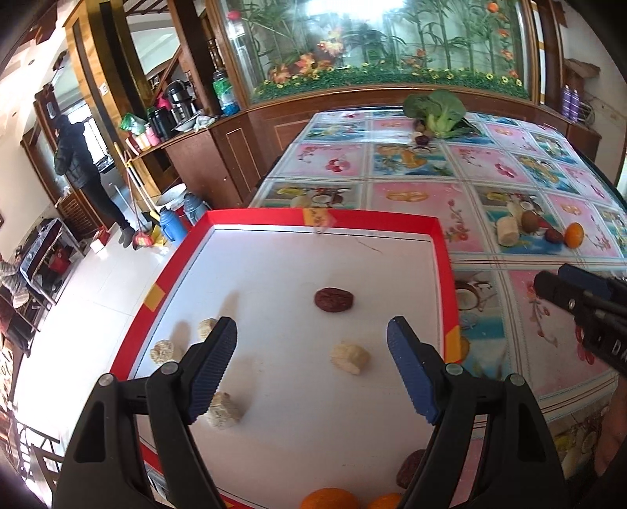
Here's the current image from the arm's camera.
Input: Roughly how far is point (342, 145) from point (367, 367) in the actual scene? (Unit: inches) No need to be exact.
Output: 15 in
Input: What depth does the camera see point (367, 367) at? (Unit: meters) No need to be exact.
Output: 0.14 m
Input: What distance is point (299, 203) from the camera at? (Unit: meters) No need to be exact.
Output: 0.29 m
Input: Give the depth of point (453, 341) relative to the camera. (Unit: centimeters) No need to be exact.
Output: 13 cm
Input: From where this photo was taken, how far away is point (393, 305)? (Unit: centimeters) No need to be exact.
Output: 17 cm
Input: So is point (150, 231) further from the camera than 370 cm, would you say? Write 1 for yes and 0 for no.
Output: 0
